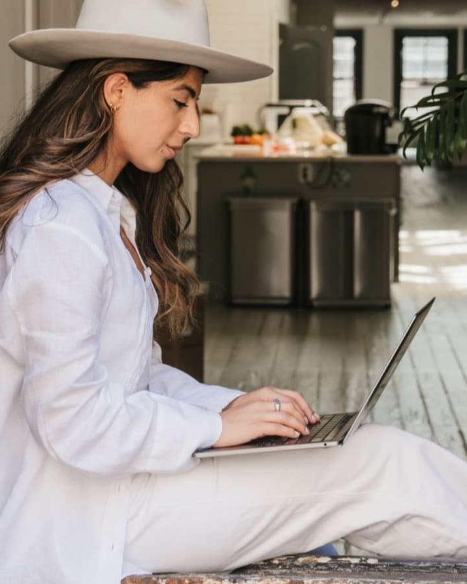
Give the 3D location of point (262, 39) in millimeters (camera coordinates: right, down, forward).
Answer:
(274, -2430, 11358)

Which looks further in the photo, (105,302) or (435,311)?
(435,311)

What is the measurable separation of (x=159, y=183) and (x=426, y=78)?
25632mm

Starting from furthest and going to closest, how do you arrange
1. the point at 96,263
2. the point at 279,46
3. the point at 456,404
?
the point at 279,46
the point at 456,404
the point at 96,263

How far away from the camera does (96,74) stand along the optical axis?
6.60 feet

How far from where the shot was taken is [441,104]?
2630 millimetres

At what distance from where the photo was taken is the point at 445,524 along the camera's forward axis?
2000mm

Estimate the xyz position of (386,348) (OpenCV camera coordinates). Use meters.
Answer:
(0.82, 0.30, 6.40)

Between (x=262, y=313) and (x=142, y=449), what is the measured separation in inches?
225

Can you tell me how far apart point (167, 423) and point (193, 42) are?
637 mm

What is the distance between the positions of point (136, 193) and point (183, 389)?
39cm

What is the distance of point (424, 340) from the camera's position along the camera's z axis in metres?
6.57

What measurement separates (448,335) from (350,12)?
18.7m

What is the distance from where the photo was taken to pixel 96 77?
2.01m

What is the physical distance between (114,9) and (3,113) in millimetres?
1006

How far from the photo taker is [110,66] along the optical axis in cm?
201

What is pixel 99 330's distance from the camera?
6.18ft

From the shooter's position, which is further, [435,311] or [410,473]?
[435,311]

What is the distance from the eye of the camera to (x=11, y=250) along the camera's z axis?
1.91m

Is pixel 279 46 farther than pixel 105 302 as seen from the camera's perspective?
Yes

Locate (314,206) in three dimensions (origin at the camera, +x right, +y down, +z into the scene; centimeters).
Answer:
(52, -55, 766)

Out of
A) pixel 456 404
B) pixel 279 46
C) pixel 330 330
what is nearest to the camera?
pixel 456 404

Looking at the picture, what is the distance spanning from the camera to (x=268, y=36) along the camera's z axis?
1144 centimetres
